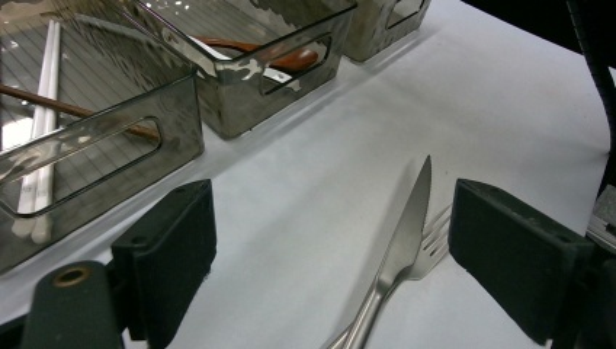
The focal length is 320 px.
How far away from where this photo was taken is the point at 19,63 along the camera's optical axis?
10.86 inches

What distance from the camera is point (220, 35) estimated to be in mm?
346

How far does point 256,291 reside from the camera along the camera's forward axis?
19.5 centimetres

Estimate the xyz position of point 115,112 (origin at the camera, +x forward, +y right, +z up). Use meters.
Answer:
(0.165, -0.101, 0.033)

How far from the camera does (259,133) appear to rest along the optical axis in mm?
272

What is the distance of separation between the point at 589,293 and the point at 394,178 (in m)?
0.207

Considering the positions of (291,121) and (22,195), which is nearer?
(22,195)

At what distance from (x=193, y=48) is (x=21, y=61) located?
192mm

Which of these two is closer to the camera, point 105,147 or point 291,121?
point 105,147

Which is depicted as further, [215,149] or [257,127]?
[257,127]

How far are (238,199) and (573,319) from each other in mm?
197

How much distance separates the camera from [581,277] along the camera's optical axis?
0.206ft

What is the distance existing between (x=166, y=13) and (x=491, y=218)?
1.297ft

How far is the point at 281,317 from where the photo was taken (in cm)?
18.8

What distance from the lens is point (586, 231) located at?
26.8 centimetres

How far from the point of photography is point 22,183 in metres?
0.203

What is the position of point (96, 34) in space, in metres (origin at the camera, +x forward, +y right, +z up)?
(0.303, -0.204, 0.136)

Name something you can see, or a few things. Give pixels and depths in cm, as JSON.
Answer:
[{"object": "knife", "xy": [403, 240], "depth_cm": 21.6}, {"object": "fork", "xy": [435, 236], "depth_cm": 23.7}]
